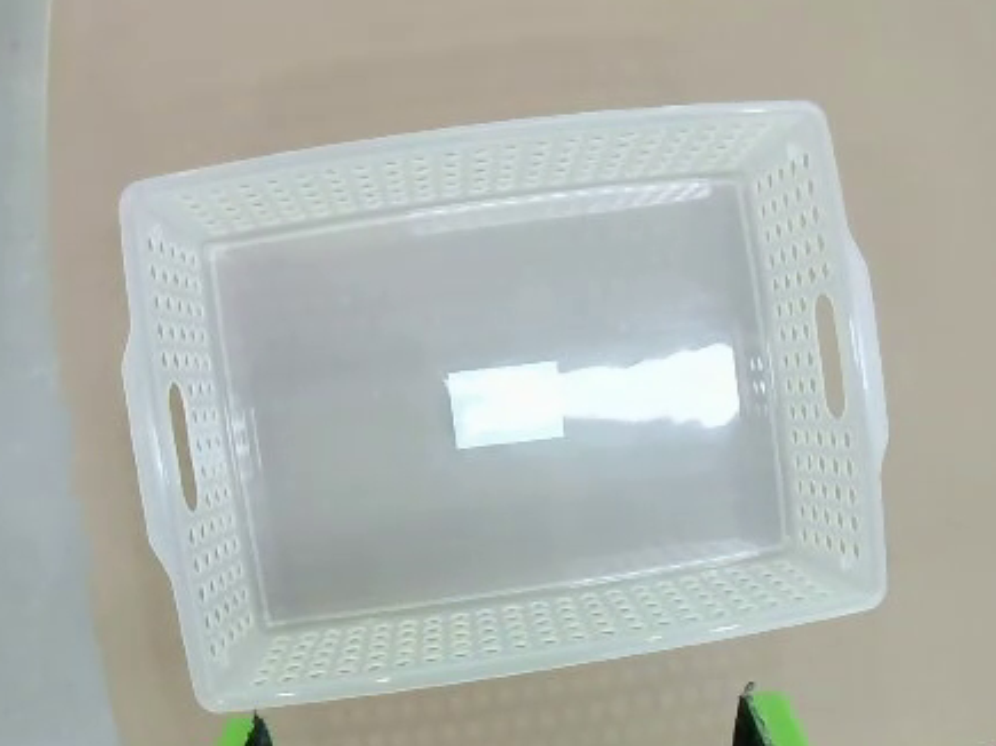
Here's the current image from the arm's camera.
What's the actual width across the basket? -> ~0.213 m
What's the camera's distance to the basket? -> ~0.314 m
